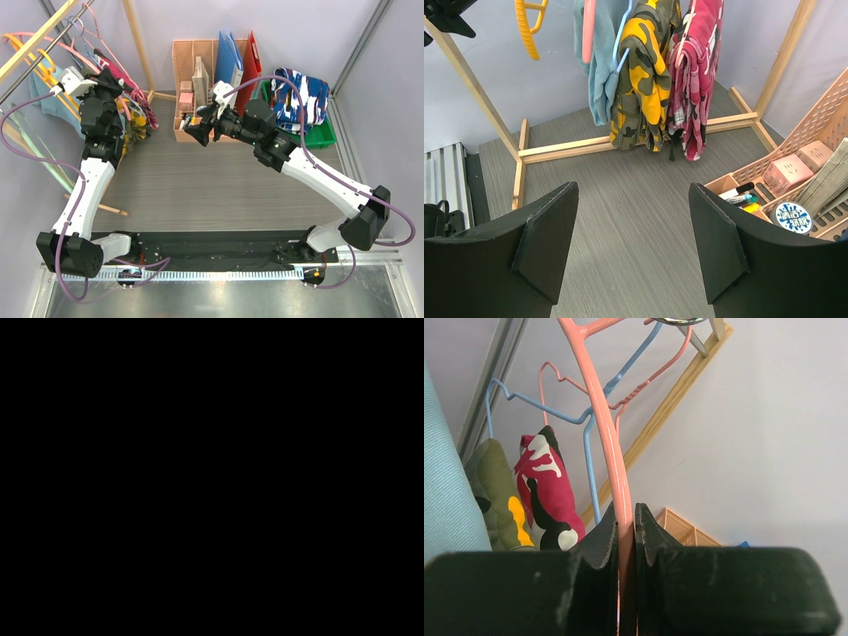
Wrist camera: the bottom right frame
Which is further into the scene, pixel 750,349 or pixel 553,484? Pixel 750,349.
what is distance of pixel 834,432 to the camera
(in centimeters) Roughly 47.0 centimeters.
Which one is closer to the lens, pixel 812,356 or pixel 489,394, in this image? Pixel 812,356.
